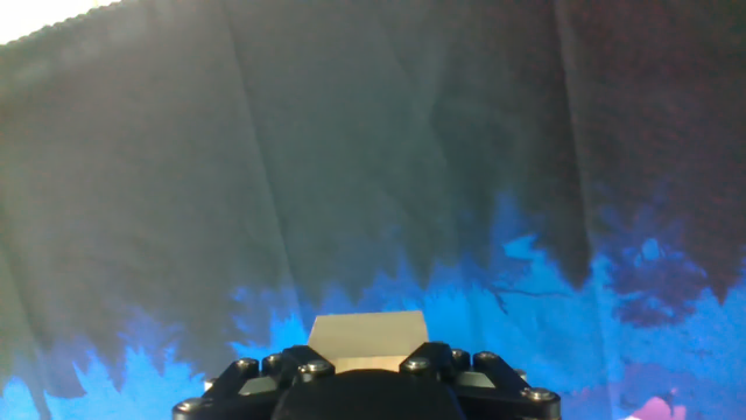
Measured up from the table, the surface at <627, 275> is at 0.0cm.
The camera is 37.1cm above the table.
